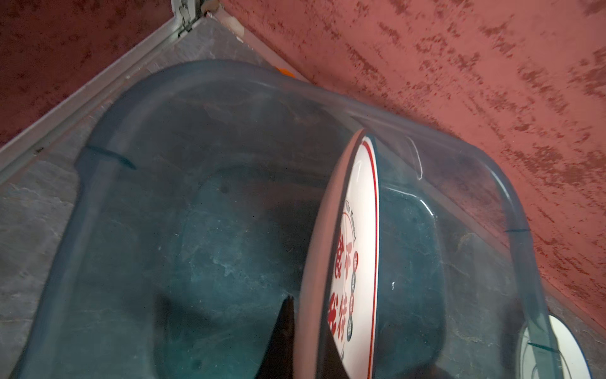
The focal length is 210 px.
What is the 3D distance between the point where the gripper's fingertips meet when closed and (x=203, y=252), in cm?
11.7

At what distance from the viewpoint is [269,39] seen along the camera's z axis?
27.6 centimetres

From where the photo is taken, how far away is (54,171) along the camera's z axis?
0.513 feet

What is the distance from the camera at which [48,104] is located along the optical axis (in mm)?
199

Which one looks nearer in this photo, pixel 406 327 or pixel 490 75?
pixel 490 75

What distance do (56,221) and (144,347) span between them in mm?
103

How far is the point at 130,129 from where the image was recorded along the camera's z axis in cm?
10.9

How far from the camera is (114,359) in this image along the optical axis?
144mm

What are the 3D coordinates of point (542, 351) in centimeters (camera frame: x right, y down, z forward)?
(21.6, 13.6, 19.0)

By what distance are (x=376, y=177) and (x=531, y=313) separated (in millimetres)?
200

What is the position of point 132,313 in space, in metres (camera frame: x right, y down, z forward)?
(-0.122, 0.084, 0.153)

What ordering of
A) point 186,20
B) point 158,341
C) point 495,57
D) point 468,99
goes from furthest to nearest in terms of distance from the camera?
1. point 186,20
2. point 468,99
3. point 495,57
4. point 158,341

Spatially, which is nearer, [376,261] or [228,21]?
[376,261]

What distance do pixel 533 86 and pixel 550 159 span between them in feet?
0.296

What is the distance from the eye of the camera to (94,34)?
202 mm

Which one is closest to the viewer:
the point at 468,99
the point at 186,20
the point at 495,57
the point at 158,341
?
the point at 158,341

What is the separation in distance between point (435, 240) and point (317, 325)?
11.06 inches

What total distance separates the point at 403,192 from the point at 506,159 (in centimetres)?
11.7

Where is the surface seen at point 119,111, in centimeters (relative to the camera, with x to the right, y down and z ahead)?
(-9.2, -3.6, 10.8)

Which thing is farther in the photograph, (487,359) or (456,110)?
(487,359)

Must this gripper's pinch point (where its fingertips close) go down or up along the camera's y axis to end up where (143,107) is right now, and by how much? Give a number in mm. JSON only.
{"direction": "up", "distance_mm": 91}

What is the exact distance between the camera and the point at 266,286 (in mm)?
190

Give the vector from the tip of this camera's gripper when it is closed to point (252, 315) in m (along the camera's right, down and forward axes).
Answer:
(-0.040, 0.050, 0.087)

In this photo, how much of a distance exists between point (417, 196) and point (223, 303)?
0.258m

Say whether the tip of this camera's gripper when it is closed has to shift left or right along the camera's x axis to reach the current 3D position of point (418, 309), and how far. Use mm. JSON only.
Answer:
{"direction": "right", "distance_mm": 136}

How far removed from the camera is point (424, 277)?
259 millimetres

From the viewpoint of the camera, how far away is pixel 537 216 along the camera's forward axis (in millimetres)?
290
